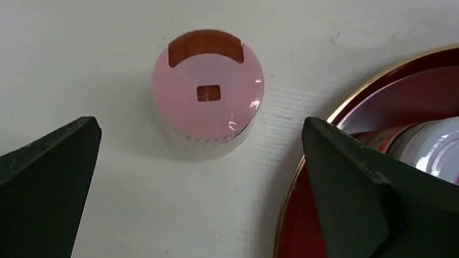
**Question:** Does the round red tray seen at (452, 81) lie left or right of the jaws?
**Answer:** Right.

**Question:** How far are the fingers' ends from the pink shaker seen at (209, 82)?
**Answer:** 22 millimetres.

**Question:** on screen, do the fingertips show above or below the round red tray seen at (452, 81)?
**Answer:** Below.

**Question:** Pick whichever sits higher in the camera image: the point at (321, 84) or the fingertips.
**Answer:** The point at (321, 84).

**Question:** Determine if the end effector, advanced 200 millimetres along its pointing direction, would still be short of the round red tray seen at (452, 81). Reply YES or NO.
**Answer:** NO.

